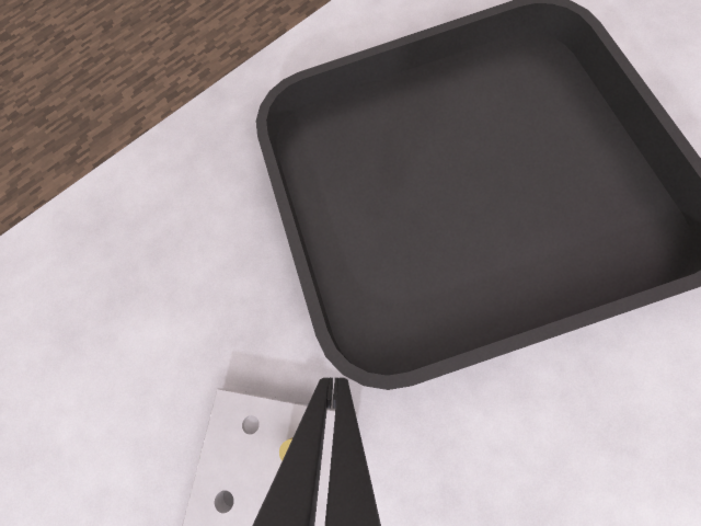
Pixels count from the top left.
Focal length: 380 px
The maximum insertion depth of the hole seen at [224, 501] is 0.012 meters.
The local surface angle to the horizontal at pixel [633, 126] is 90°.
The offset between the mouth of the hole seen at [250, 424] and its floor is 0.004 meters.
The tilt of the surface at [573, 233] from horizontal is 0°.
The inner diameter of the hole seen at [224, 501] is 0.011 meters.
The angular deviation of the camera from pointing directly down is 18°.
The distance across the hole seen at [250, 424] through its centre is 0.010 meters.
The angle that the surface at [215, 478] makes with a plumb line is 90°.
